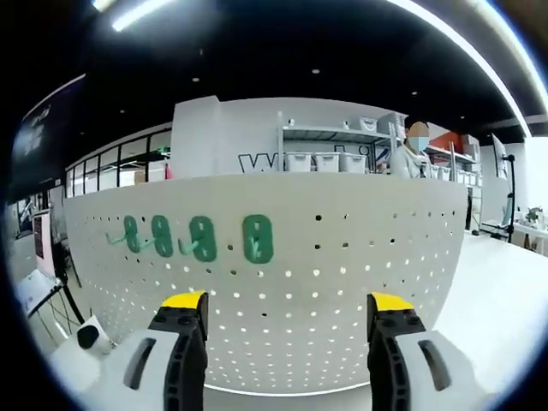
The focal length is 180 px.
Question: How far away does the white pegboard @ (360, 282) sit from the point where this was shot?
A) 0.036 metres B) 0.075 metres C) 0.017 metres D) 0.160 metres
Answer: D)

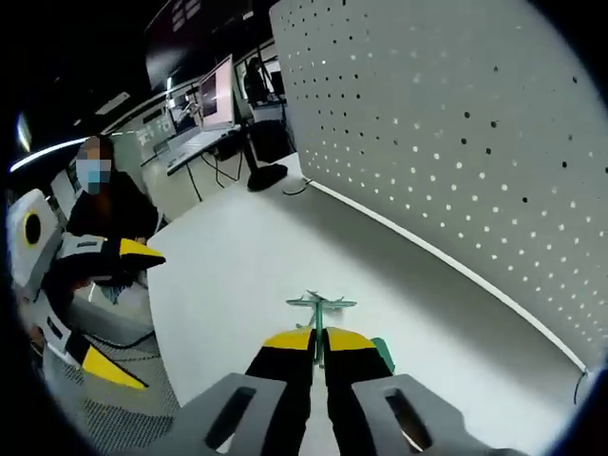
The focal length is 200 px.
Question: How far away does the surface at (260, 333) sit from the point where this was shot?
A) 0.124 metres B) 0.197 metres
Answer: B)

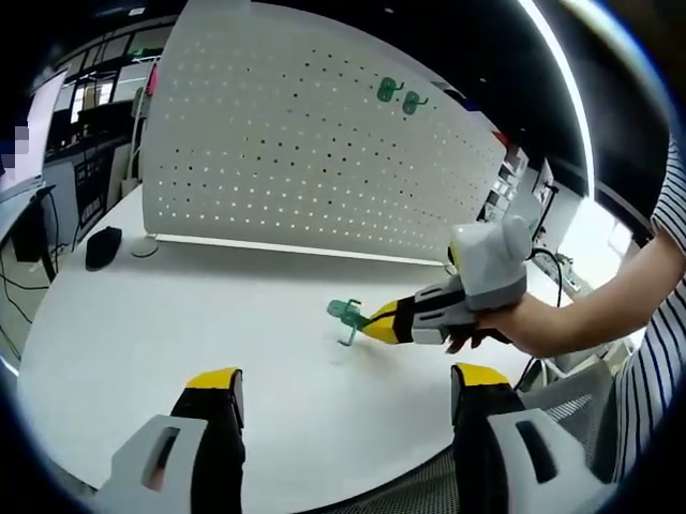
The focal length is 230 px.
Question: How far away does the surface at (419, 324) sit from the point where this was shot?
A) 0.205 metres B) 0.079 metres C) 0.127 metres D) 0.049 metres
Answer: A)

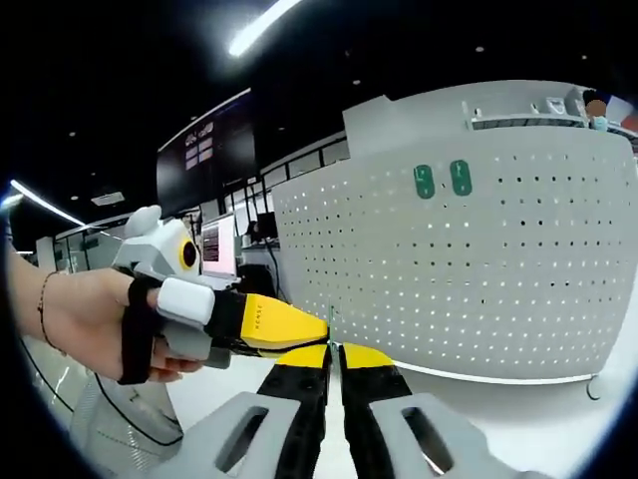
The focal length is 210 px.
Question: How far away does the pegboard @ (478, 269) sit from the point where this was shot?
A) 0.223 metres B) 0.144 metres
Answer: A)

